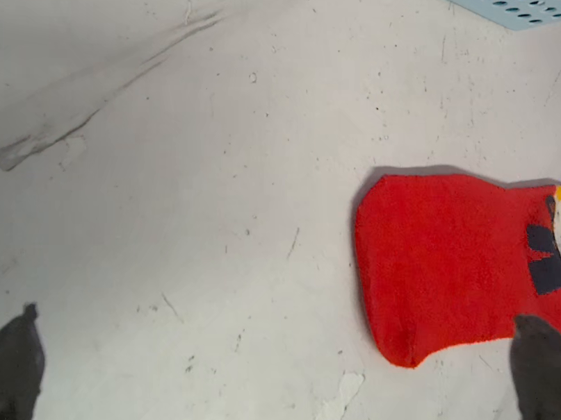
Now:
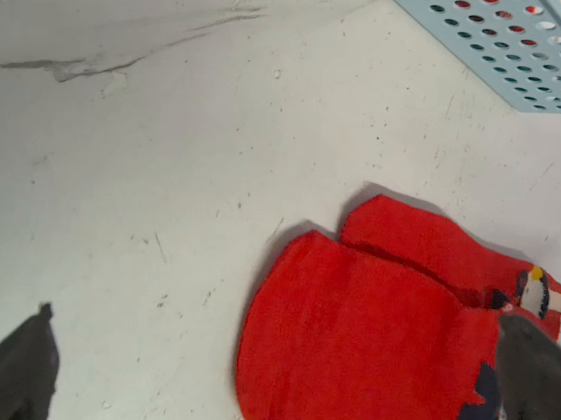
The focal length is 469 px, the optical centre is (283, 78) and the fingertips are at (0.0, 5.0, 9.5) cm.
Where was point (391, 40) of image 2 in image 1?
[365, 0]
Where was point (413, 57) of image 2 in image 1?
[393, 10]
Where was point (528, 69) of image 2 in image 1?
out of view
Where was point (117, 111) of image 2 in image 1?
[83, 179]
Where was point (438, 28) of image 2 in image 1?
out of view
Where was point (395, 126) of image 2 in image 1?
[393, 89]
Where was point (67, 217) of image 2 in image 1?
[58, 315]
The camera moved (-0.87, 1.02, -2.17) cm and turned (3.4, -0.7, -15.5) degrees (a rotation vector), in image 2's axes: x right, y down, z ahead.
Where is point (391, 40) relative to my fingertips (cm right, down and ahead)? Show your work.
Match in image 1: (365, 0)
Lens distortion: small, but non-square pixels can throw off triangulation
Estimated depth ≈ 27.6 cm
Right of the camera = (x - centre x) × depth / focal length = (391 - 283) × 27.6 / 469 = 6.4 cm
Down from the camera = (y - centre y) × depth / focal length = (40 - 78) × 27.6 / 469 = -2.2 cm
From the fingertips = (right, down, depth) - fingertips = (6.4, -2.2, 27.6) - (0.0, 5.0, 9.5) = (6.4, -7.2, 18.1) cm
Between the fingers? no
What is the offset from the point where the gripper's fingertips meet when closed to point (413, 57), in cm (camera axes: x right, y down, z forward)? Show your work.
Match in image 1: (393, 10)
Lens distortion: small, but non-square pixels can throw off triangulation
Estimated depth ≈ 28.8 cm
Right of the camera = (x - centre x) × depth / focal length = (413 - 283) × 28.8 / 469 = 8.0 cm
Down from the camera = (y - centre y) × depth / focal length = (57 - 78) × 28.8 / 469 = -1.3 cm
From the fingertips = (right, down, depth) - fingertips = (8.0, -1.3, 28.8) - (0.0, 5.0, 9.5) = (8.0, -6.3, 19.3) cm
Between the fingers? no
